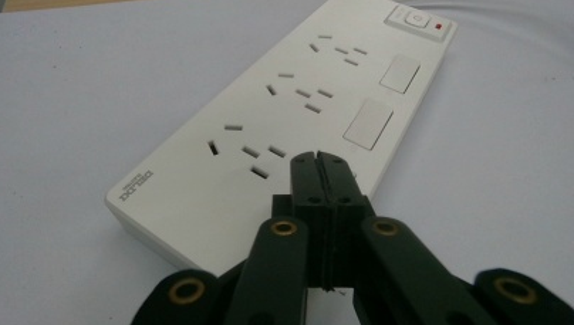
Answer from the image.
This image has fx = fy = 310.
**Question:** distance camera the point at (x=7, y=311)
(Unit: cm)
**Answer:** Its depth is about 11.2 centimeters.

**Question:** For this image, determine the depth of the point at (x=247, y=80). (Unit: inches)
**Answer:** 6.2 inches, roughly.

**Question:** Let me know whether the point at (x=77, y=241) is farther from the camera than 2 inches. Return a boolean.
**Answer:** True

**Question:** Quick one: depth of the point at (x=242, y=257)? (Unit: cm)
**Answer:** I'd say 9.6 centimeters.

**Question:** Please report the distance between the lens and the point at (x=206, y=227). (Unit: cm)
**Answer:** 11.0 centimeters from the camera.

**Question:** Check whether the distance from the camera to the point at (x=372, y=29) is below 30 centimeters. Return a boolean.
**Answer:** True

